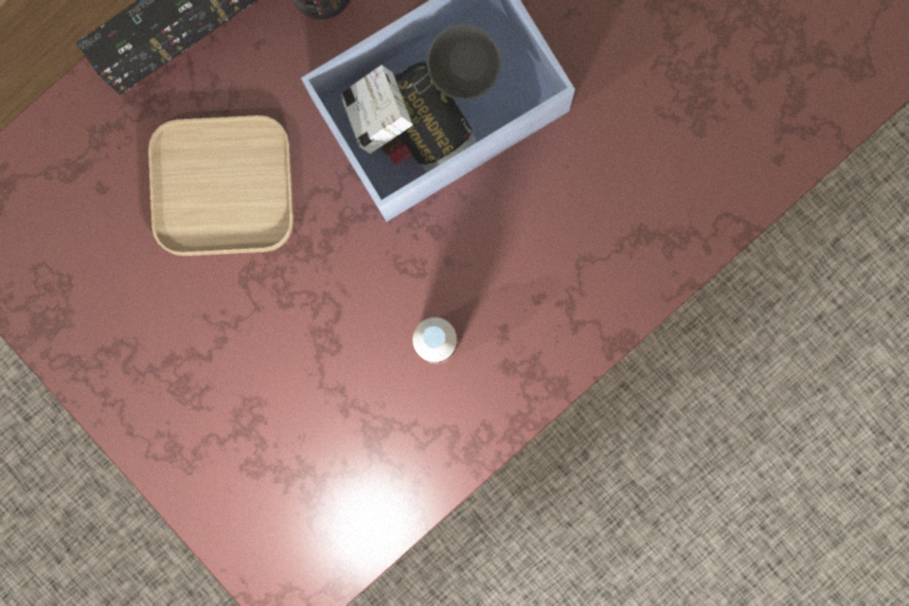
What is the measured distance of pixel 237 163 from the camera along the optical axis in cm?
338.4

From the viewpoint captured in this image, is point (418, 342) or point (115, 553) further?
point (115, 553)

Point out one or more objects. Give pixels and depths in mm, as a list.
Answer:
- tray (221, 186): 3383 mm
- bowl (463, 62): 3247 mm

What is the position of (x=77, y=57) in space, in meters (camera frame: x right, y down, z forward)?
(-0.634, -0.413, 4.046)

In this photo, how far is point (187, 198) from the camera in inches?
133.17

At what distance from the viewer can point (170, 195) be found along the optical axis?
3.38m

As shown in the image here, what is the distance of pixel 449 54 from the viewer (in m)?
3.25

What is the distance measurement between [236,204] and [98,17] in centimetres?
70.3

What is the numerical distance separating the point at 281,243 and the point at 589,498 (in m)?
1.01

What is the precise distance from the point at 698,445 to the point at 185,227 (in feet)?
3.83

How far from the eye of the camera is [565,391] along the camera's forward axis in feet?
11.04

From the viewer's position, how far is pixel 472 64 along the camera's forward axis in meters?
3.25

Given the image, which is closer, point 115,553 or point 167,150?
point 167,150

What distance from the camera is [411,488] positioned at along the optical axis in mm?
3360

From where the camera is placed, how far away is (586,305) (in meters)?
3.37

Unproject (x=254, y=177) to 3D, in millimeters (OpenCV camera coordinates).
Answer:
(-281, -176, 3383)

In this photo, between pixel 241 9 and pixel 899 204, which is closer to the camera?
pixel 241 9

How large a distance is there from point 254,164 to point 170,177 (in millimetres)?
119
